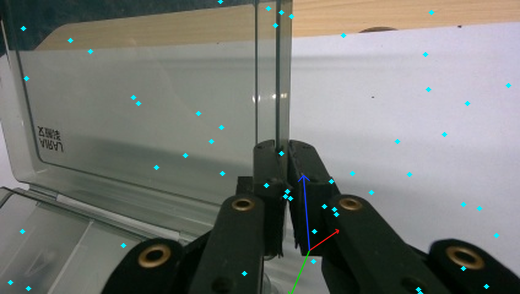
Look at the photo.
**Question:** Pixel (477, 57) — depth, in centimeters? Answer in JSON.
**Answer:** {"value_cm": 16.9}

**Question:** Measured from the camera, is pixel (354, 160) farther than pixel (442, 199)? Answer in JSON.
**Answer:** {"value": true}

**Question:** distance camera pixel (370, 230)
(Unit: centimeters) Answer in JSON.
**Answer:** {"value_cm": 6.2}

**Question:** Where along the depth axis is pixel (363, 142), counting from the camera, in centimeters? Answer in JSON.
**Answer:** {"value_cm": 16.3}

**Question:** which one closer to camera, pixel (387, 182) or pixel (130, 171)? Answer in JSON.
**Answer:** {"value": "pixel (387, 182)"}

